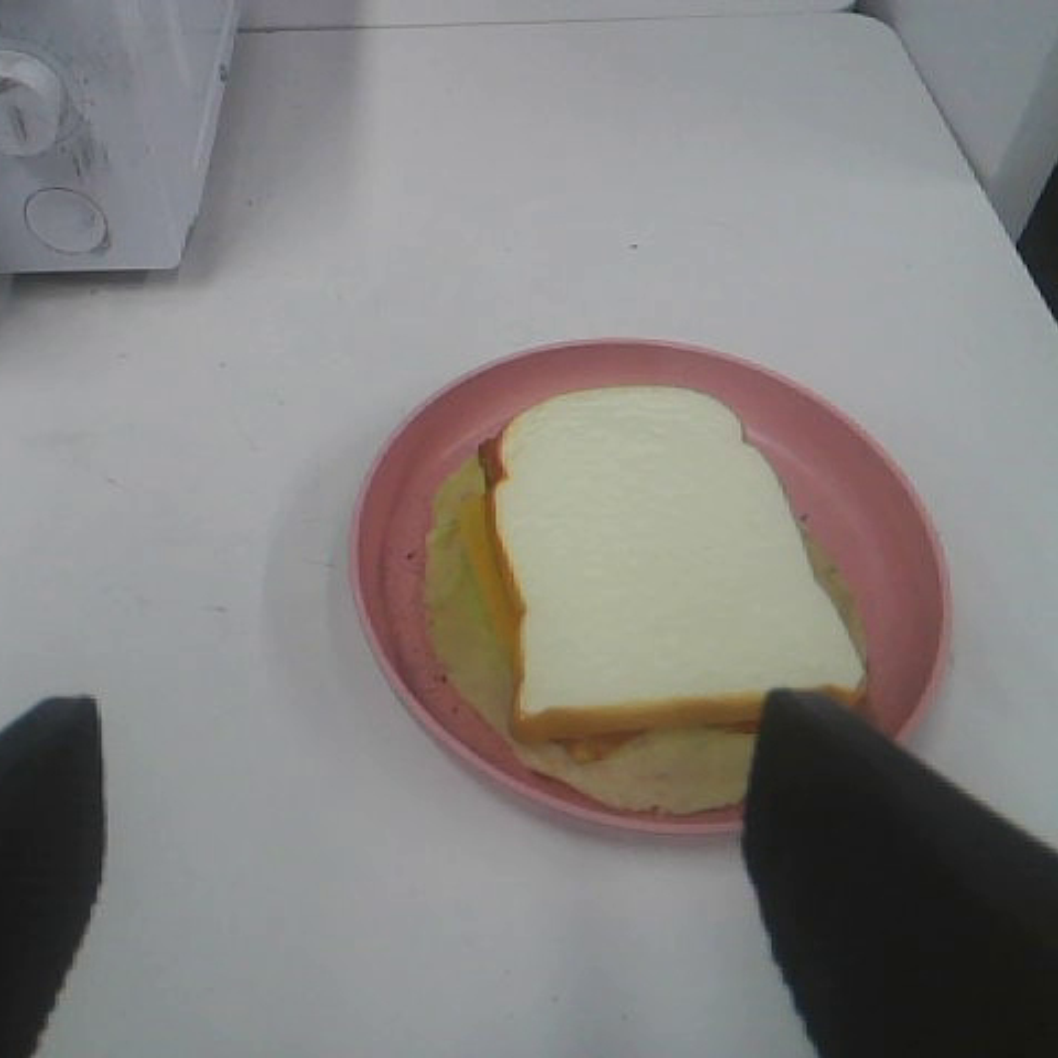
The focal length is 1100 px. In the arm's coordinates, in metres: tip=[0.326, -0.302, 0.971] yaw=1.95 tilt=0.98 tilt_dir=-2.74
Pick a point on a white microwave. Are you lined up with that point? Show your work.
White microwave: at (45, 126)
Where the gripper would land if it went straight down: below the picture
Offset right in the picture: about -0.149 m
Offset up in the picture: about 0.331 m
Picture right, in the arm's axes = (cos(yaw), sin(yaw)) = (cos(1.95), sin(1.95)) = (-0.370, 0.929)
Picture up, in the arm's axes = (-sin(yaw), cos(yaw)) = (-0.929, -0.370)
Move = offset right * picture right + offset up * picture up = -0.149 * (-0.370, 0.929) + 0.331 * (-0.929, -0.370) = (-0.252, -0.261) m
Goal = tip + move = (0.326, -0.302) + (-0.252, -0.261) = (0.074, -0.563) m
Distance to move = sqrt((-0.252)^2 + (-0.261)^2) = 0.363 m
Lined up (within 0.02 m)? 0.363 >= 0.02, so no
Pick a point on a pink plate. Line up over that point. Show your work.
Pink plate: at (862, 512)
Where the gripper would land if it went straight down: below the picture
Offset right in the picture: about 0.165 m
Offset up in the picture: about 0.188 m
Picture right, in the arm's axes = (cos(yaw), sin(yaw)) = (cos(1.95), sin(1.95)) = (-0.370, 0.929)
Picture up, in the arm's axes = (-sin(yaw), cos(yaw)) = (-0.929, -0.370)
Move = offset right * picture right + offset up * picture up = 0.165 * (-0.370, 0.929) + 0.188 * (-0.929, -0.370) = (-0.236, 0.084) m
Goal = tip + move = (0.326, -0.302) + (-0.236, 0.084) = (0.090, -0.218) m
Distance to move = sqrt((-0.236)^2 + 0.084^2) = 0.251 m
Lined up before the move (within 0.02 m)? 0.251 >= 0.02, so no
